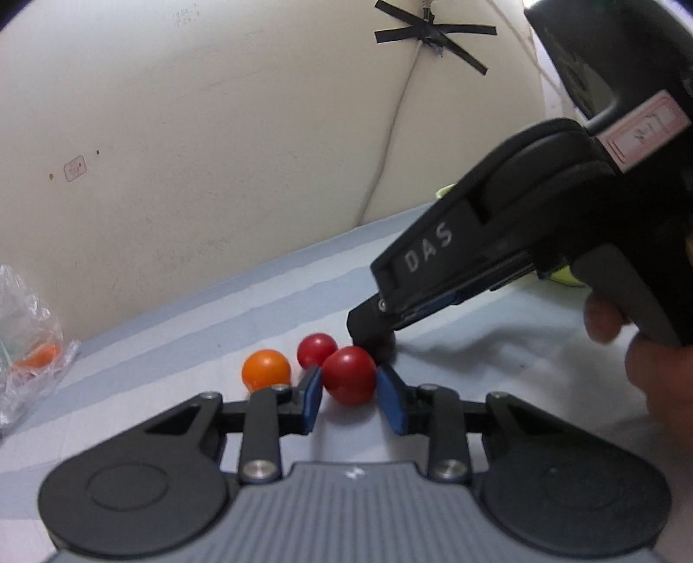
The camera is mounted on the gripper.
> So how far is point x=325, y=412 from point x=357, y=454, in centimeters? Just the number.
3.3
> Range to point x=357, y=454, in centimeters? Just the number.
13.9
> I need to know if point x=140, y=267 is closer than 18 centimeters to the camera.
no
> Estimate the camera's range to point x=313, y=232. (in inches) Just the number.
16.2
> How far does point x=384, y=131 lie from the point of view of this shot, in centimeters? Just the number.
38.2
